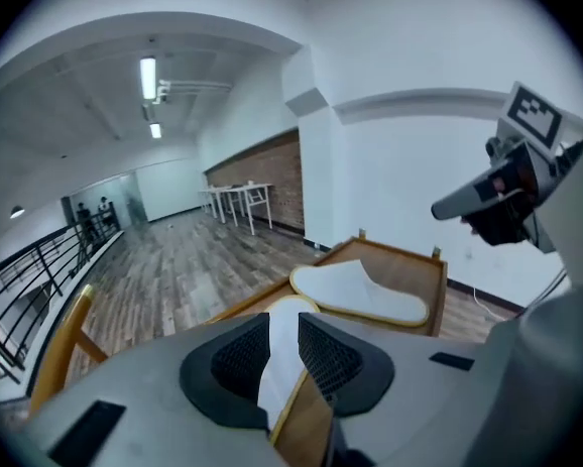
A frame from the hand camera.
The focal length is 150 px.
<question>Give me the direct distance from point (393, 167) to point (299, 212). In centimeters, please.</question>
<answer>130 centimeters.</answer>
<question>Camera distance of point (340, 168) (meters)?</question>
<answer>1.36 meters.</answer>
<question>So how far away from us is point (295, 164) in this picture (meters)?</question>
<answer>1.91 meters.</answer>
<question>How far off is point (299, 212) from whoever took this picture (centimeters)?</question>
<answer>213 centimeters.</answer>
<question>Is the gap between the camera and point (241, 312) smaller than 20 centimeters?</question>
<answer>No.</answer>
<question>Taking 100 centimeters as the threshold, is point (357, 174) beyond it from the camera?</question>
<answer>Yes.</answer>
